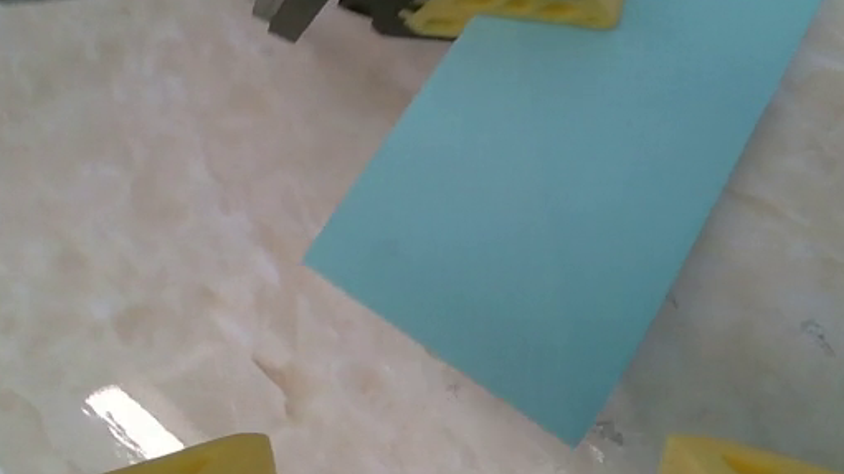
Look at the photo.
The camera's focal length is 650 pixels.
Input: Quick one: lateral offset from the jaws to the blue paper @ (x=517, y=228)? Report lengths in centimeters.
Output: right by 1.3
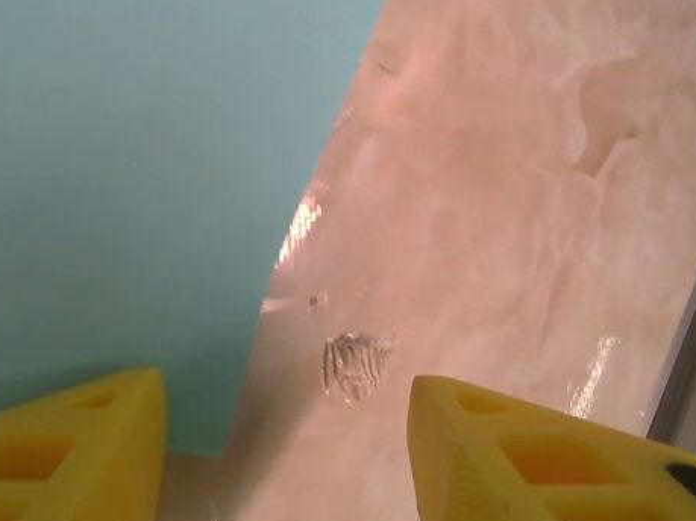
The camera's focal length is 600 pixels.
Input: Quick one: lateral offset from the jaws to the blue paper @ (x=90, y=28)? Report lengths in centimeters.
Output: left by 3.1
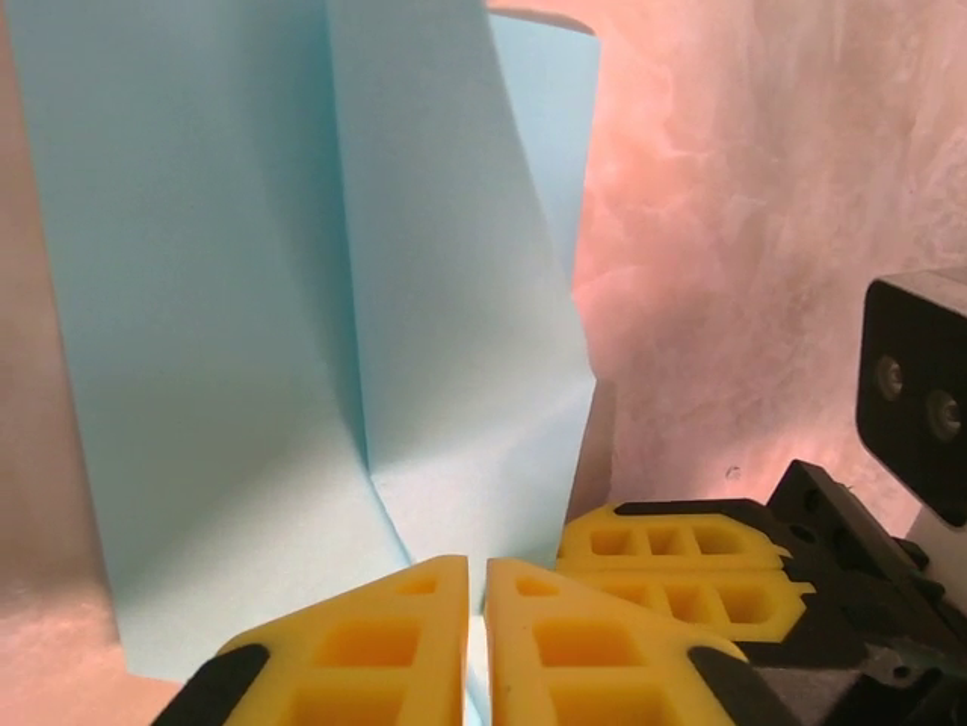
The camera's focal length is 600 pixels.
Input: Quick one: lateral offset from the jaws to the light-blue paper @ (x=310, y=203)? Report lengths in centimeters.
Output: left by 2.5
